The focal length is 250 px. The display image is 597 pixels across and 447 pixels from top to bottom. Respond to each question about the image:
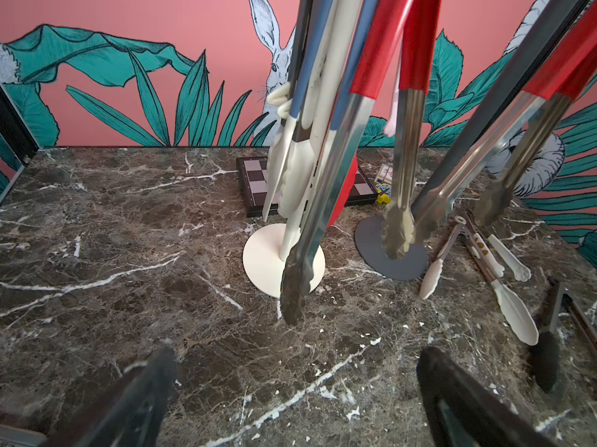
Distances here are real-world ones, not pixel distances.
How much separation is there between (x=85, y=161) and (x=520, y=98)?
2.244 feet

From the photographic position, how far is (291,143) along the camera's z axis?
0.22m

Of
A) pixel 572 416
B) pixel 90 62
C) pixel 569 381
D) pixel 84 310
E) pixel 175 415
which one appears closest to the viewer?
pixel 175 415

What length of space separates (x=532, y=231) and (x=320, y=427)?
63.6 centimetres

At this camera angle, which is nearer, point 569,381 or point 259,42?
point 569,381

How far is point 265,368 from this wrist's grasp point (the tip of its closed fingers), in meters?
0.26

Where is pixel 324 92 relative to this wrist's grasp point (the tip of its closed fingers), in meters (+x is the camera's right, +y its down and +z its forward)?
(0.022, -0.140, 0.089)

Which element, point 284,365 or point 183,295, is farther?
point 183,295

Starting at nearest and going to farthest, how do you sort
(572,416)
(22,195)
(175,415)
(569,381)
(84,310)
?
(175,415)
(84,310)
(572,416)
(569,381)
(22,195)

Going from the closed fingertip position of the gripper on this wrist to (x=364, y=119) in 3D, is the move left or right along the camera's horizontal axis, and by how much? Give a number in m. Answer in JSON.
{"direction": "right", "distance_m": 0.044}

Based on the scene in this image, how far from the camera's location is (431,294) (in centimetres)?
43.9

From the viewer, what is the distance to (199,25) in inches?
17.91

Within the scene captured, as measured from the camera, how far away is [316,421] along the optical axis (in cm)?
29.8

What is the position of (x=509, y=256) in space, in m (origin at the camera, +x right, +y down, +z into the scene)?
(0.415, 0.060, 0.509)

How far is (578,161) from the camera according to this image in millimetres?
628

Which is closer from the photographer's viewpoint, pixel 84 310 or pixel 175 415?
pixel 175 415

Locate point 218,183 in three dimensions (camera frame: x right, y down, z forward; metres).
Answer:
(-0.168, -0.079, 0.517)

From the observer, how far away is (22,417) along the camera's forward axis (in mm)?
252

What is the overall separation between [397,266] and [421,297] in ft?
0.20

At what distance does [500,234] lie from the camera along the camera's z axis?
57.4 centimetres

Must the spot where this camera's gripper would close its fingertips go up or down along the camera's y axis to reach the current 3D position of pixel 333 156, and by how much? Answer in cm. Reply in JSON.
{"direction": "up", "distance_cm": 9.1}

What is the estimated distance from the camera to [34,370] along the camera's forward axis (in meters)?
0.28

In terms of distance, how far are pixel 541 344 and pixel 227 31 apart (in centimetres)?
72.9

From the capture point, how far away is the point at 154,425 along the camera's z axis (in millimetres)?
84

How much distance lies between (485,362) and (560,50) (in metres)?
0.37

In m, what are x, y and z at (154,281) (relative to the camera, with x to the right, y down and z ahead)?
(-0.212, 0.079, 0.364)

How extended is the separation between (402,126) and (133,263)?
15.74 inches
